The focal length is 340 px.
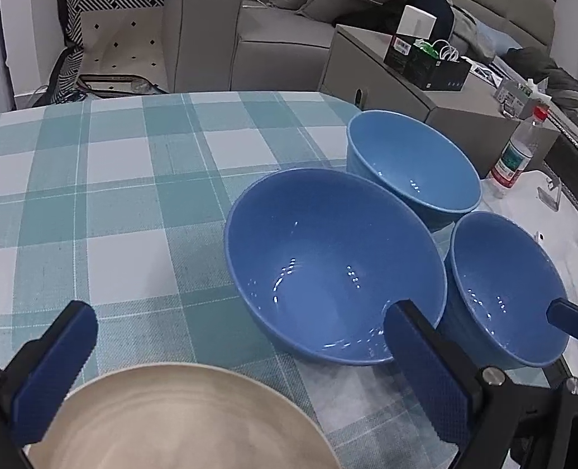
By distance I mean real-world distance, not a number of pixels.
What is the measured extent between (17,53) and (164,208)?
45.63 inches

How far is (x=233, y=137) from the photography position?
43.1cm

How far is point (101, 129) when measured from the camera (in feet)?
1.251

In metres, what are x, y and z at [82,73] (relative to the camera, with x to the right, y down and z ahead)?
(-0.934, -0.735, 1.239)

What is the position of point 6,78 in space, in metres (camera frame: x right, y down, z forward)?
(-1.051, -0.575, 0.862)

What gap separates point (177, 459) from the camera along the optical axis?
187mm

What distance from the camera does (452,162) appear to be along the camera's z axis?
387 millimetres

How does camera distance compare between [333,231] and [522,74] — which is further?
[522,74]

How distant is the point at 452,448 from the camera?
0.238 m

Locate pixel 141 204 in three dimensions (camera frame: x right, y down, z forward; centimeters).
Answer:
(-15.0, -2.9, 32.5)

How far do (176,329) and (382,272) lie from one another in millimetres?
180

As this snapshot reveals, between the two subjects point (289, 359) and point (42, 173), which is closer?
point (289, 359)

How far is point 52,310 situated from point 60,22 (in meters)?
1.619

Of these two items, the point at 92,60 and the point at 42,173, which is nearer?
the point at 42,173

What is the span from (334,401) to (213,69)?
1.025 metres

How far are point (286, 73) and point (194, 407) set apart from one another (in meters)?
1.078

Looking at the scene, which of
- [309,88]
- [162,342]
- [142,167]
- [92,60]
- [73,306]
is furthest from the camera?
[92,60]

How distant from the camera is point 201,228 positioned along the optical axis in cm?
32.6

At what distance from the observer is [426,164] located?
40.7 centimetres

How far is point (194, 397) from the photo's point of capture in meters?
0.213

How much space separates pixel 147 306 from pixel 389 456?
0.236 meters

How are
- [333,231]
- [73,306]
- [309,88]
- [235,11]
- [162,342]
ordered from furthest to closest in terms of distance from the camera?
[309,88], [235,11], [333,231], [162,342], [73,306]

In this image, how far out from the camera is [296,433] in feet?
0.682
